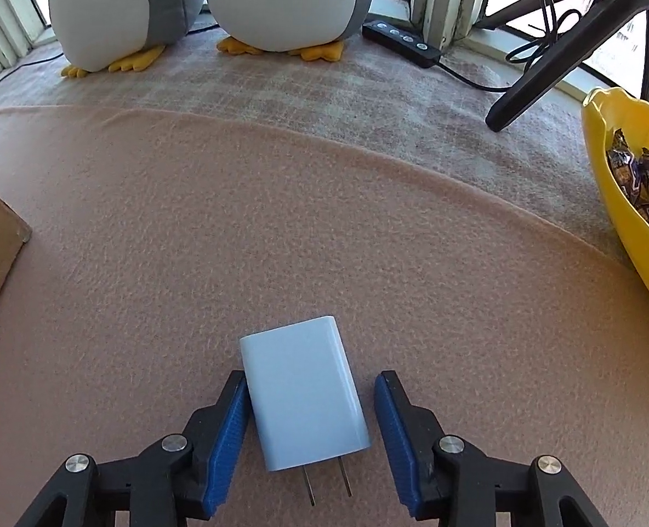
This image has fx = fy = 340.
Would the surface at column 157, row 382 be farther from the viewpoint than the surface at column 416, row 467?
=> Yes.
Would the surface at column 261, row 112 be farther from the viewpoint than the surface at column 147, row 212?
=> Yes.
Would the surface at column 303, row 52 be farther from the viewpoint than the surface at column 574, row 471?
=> Yes.
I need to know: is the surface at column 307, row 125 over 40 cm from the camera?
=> No.
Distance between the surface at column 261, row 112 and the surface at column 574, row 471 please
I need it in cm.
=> 25.9
